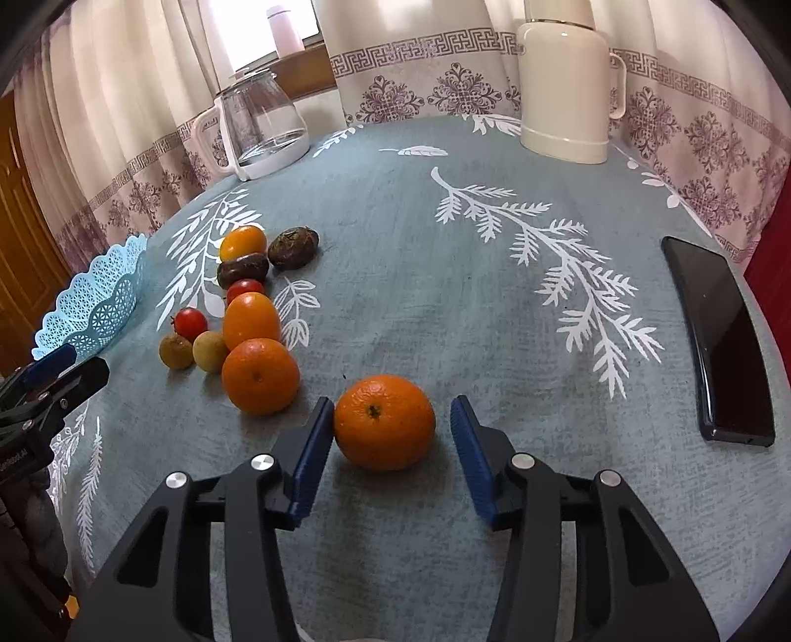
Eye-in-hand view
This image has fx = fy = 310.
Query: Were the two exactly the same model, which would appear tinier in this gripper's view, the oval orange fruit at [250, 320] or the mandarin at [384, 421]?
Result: The oval orange fruit.
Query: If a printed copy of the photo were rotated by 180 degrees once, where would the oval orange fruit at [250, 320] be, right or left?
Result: Right.
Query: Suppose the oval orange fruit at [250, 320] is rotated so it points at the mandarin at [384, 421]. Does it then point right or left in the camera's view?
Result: Right.
